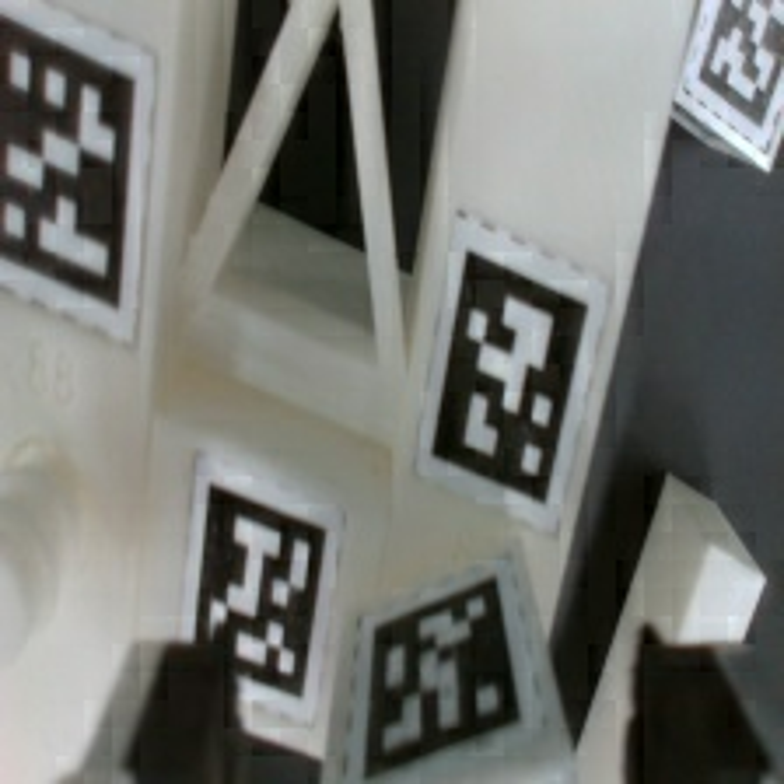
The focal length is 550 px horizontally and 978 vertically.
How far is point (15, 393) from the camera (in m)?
0.093
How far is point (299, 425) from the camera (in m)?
0.103
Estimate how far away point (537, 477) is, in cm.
9.7
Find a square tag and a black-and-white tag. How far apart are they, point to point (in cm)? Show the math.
Square tag: at (519, 323), depth ≈ 9.3 cm
Black-and-white tag: at (264, 558), depth ≈ 10.0 cm
Offset in the image plane ≈ 5.1 cm
Depth offset = 10.0 - 9.3 = 0.7 cm
Total distance = √(offset in the image plane² + depth offset²) = √(5.1² + 0.7²) = 5.1 cm
